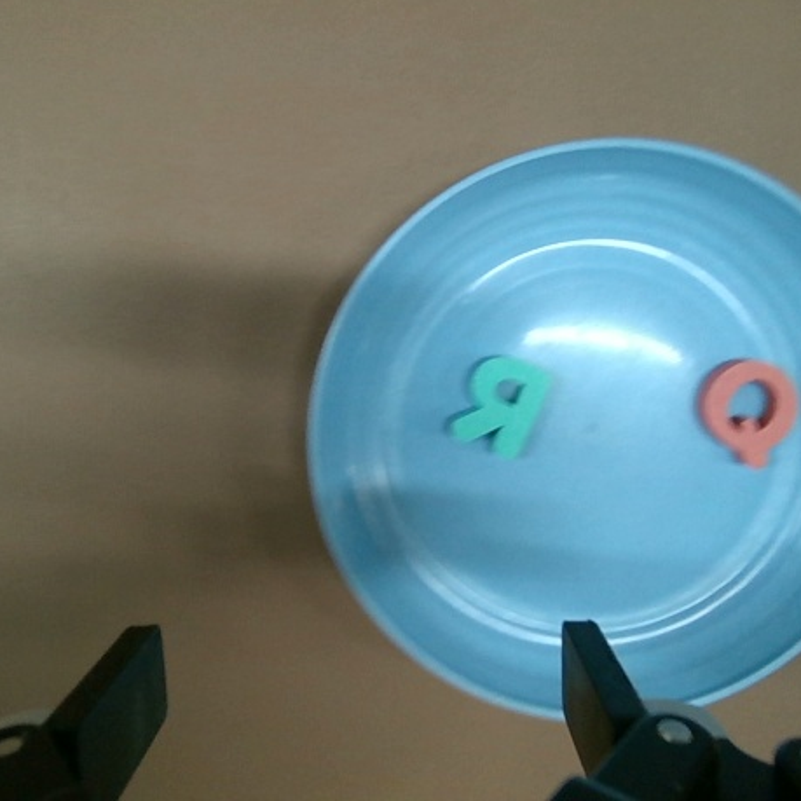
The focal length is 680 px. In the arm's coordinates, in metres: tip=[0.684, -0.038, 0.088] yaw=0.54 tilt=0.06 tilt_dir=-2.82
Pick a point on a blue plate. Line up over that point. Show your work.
Blue plate: at (372, 541)
Spot straight below the gripper: (389, 528)
Offset right in the image ≈ -0.006 m
Offset up in the image ≈ -0.004 m
Image right, in the arm's axes = (cos(yaw), sin(yaw)) = (cos(0.54), sin(0.54)) = (0.858, 0.514)
Image up, in the arm's axes = (-sin(yaw), cos(yaw)) = (-0.514, 0.858)
Move = offset right × image right + offset up × image up = -0.006 × (0.858, 0.514) + (-0.004) × (-0.514, 0.858) = (-0.003, -0.007) m
Target = tip + move = (0.684, -0.038) + (-0.003, -0.007) = (0.681, -0.045) m
Length of the move = √((-0.003)² + (-0.007)²) = 0.008 m
Lined up to begin with (within 0.02 m)? 0.008 < 0.02, so yes
